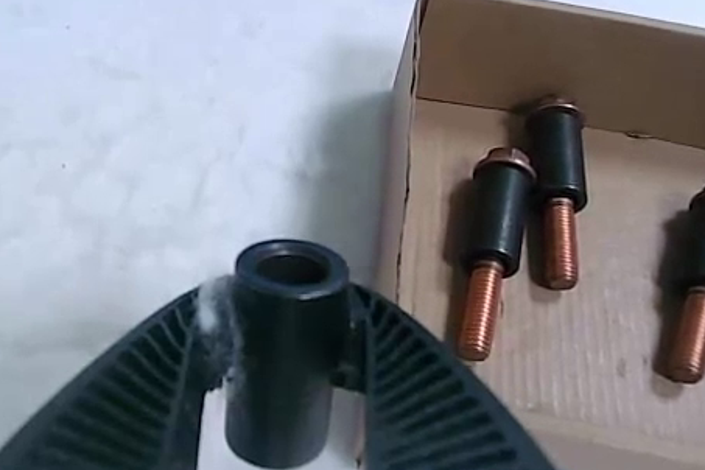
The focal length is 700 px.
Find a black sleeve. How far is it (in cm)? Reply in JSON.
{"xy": [284, 354], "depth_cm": 11.8}
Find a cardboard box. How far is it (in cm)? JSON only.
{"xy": [578, 50], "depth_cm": 23.9}
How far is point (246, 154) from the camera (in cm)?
26.0
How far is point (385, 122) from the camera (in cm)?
27.8
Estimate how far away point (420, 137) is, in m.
0.261
